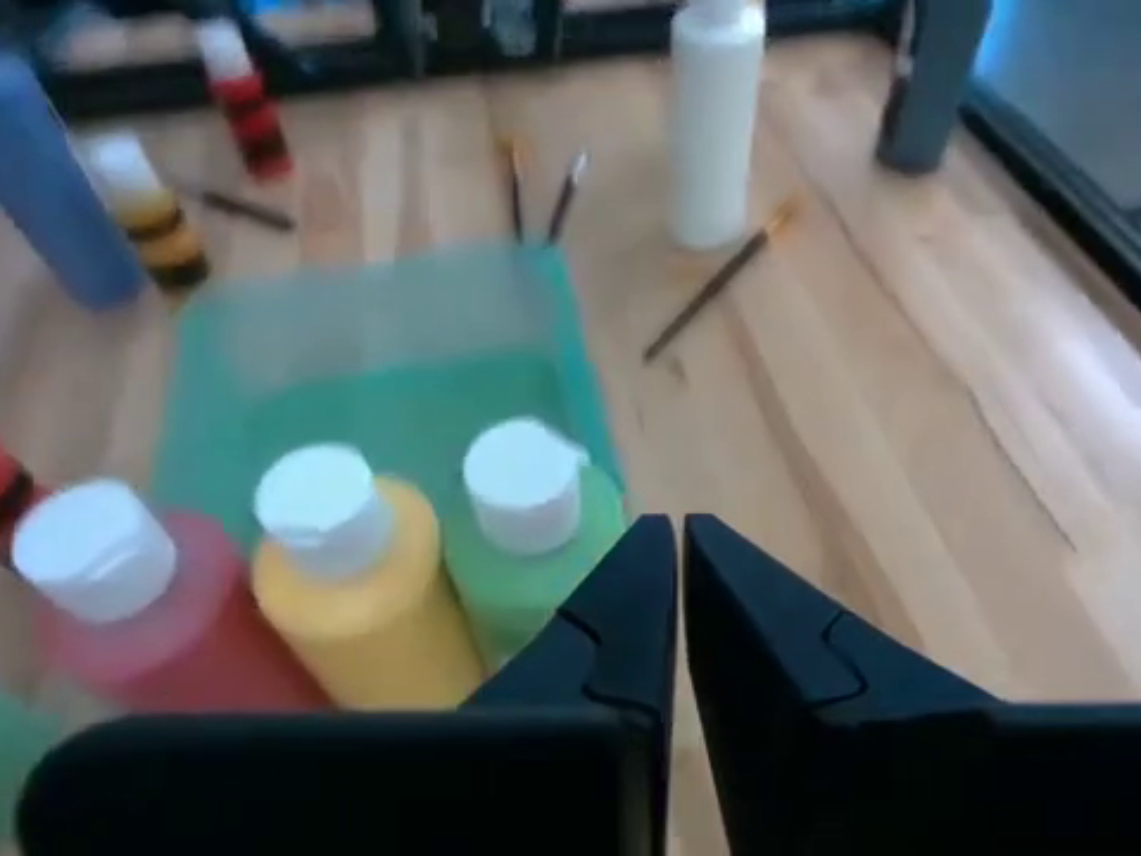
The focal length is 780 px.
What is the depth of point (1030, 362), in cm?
42.7
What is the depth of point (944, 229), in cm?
50.7
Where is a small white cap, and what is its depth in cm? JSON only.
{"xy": [91, 548], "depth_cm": 17.3}
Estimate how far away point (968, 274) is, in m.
0.476
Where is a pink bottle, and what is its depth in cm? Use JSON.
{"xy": [155, 631], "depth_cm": 18.6}
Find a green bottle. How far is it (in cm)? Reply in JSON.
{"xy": [536, 526], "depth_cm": 19.0}
